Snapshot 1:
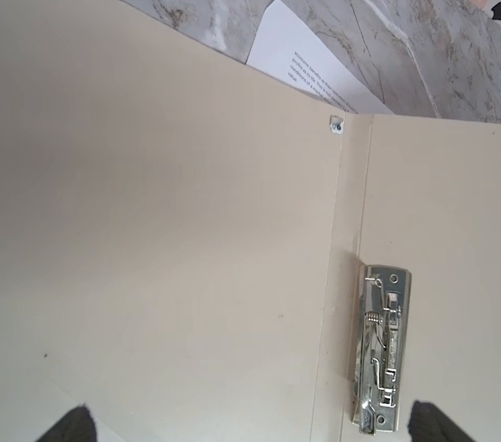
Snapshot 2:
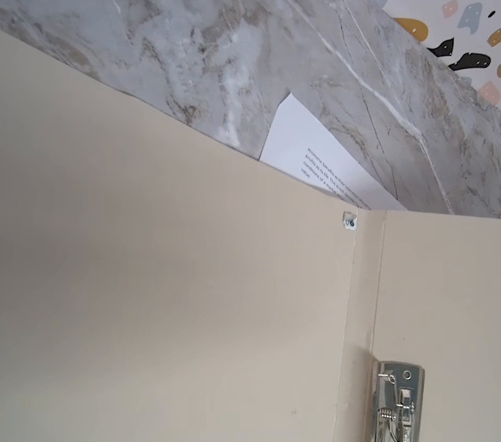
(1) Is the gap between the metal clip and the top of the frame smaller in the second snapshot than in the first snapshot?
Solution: No
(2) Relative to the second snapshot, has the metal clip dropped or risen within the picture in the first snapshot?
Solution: Risen
